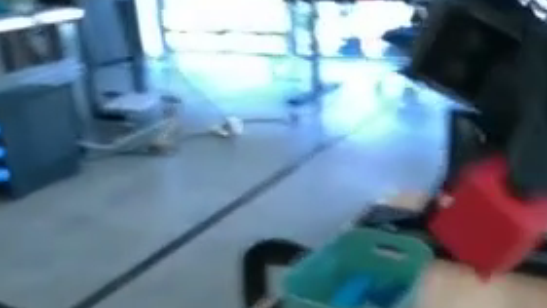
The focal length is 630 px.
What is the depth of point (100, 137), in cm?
405.3
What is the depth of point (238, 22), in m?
4.827
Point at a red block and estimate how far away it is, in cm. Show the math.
Location: (487, 225)
Endpoints: (451, 188), (532, 250)
Apparent span = √((532 − 451)² + (250 − 188)²) = 102 px
Real span ≈ 3.8 cm
Depth = focal length × real span ÷ apparent span = 630 × 3.8 ÷ 102 = 23.5 cm
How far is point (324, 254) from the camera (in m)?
0.655
